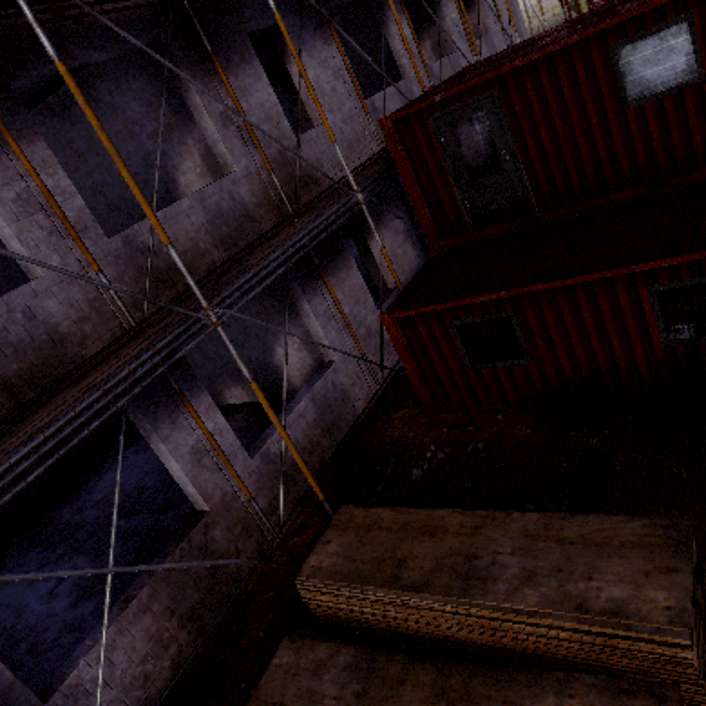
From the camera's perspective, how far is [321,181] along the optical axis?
11.9 metres

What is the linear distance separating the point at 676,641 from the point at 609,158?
699 centimetres

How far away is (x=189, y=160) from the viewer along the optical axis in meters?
10.9

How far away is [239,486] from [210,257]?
3.63m

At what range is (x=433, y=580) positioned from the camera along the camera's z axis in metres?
6.17

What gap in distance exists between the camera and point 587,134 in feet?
29.0

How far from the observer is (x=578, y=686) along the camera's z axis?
505 centimetres

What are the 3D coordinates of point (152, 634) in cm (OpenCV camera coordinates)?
(-263, 371, 784)

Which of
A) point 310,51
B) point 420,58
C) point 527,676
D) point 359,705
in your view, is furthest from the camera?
point 420,58

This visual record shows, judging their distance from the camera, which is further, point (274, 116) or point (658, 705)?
point (274, 116)

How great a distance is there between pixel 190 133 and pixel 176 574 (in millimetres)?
7476

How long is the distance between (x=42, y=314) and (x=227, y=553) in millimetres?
4336

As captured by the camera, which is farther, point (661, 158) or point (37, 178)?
point (661, 158)

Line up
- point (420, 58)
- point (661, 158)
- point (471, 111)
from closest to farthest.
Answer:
1. point (661, 158)
2. point (471, 111)
3. point (420, 58)

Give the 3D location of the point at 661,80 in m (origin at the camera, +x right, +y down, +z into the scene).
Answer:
(4.38, -3.87, 7.96)

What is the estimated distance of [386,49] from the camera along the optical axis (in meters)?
19.9

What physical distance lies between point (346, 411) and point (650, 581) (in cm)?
716

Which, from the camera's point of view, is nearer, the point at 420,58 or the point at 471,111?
the point at 471,111

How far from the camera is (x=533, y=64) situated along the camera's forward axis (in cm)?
863

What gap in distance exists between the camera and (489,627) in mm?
5745

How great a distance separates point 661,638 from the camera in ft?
15.3

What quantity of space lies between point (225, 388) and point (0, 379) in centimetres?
786

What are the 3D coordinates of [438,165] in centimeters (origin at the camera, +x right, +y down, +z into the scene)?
(155, -336, 1023)
